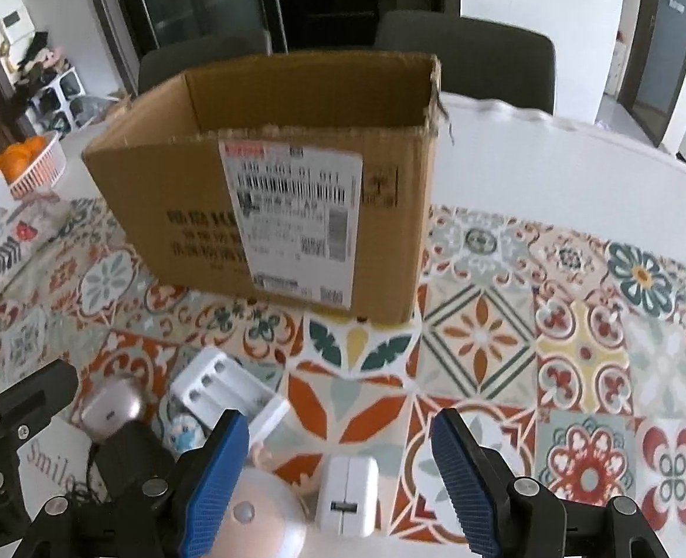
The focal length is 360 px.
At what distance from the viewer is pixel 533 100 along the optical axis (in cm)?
59.5

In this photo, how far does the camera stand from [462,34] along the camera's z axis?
1.908 feet

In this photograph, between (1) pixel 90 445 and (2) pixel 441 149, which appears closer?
(1) pixel 90 445

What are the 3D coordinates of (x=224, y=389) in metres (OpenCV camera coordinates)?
(-0.082, 0.076, 0.233)

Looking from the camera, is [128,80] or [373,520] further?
[128,80]

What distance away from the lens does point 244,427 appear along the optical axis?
0.110 metres

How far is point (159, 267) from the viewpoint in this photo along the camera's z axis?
0.282 metres

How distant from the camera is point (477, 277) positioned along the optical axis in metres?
0.288

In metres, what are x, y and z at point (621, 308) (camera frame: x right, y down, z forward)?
(0.254, 0.018, 0.257)

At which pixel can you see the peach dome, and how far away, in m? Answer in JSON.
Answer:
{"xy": [258, 535], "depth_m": 0.154}

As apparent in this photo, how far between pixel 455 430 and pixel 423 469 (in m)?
0.126

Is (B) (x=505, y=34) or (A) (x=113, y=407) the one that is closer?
(A) (x=113, y=407)

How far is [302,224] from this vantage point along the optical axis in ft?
0.657

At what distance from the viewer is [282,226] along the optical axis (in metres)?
0.205

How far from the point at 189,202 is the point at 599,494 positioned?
0.335m

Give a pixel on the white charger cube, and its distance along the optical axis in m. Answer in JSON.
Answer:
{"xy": [349, 496], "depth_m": 0.155}

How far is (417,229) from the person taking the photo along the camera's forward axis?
0.607 ft

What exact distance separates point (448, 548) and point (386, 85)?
1.076ft

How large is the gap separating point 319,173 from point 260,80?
0.572 ft
